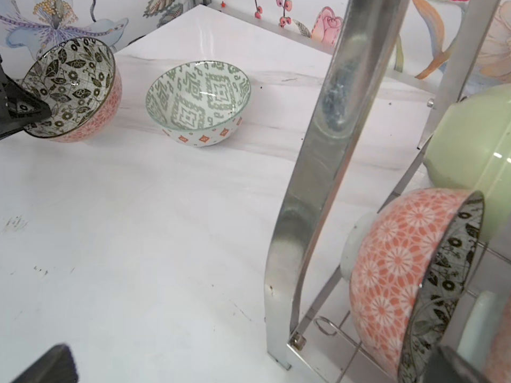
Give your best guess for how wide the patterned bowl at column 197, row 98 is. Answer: Around 0.112 m.
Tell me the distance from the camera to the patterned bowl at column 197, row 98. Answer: Around 0.456 m.
